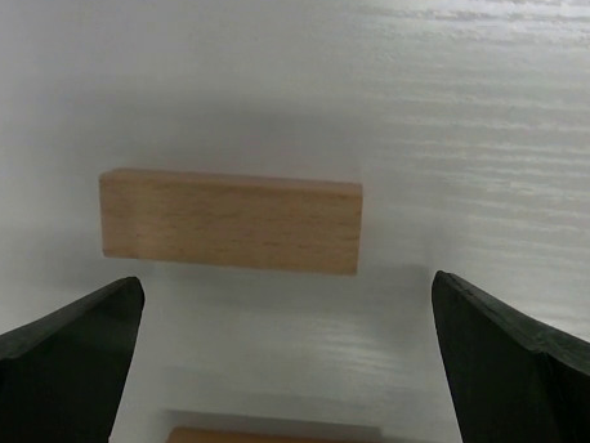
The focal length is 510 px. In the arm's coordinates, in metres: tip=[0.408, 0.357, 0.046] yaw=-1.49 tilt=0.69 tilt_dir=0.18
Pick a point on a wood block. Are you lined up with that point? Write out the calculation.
Wood block: at (294, 224)
Spot straight below the gripper: (290, 274)
Offset right in the image ≈ 0.004 m
Offset up in the image ≈ 0.020 m
Image right, in the arm's axes = (cos(yaw), sin(yaw)) = (cos(-1.49), sin(-1.49)) = (0.081, -0.997)
Image up, in the arm's axes = (-sin(yaw), cos(yaw)) = (0.997, 0.081)
Move = offset right × image right + offset up × image up = 0.004 × (0.081, -0.997) + 0.020 × (0.997, 0.081) = (0.020, -0.002) m
New position = tip + move = (0.408, 0.357) + (0.020, -0.002) = (0.428, 0.355) m
Distance to move = √(0.020² + (-0.002)²) = 0.02010 m
Lined up (within 0.02 m)? 0.02010 ≥ 0.02, so no
